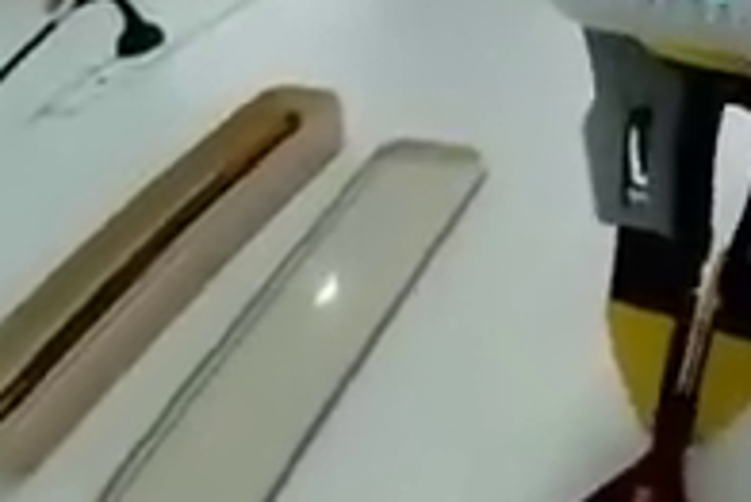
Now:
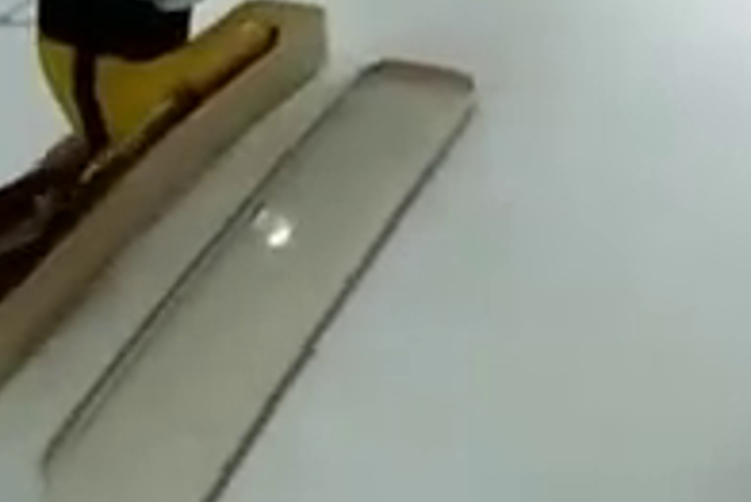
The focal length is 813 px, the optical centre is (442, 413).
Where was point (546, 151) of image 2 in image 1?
[549, 218]
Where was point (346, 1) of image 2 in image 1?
[361, 84]
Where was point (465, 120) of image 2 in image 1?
[473, 193]
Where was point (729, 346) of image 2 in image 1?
hidden
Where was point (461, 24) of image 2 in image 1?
[471, 99]
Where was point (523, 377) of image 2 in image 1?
[523, 434]
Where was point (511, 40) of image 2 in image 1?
[519, 111]
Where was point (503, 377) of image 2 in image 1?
[505, 434]
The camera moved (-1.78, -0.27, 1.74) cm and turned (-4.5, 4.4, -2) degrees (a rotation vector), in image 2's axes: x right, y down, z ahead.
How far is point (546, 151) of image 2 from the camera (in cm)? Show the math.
Same point in image 1: (549, 218)
Lens distortion: too large to triangulate
Depth by eye ≈ 30.6 cm
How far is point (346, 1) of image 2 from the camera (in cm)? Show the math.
Same point in image 1: (361, 84)
Lens distortion: too large to triangulate
Depth by eye ≈ 39.5 cm
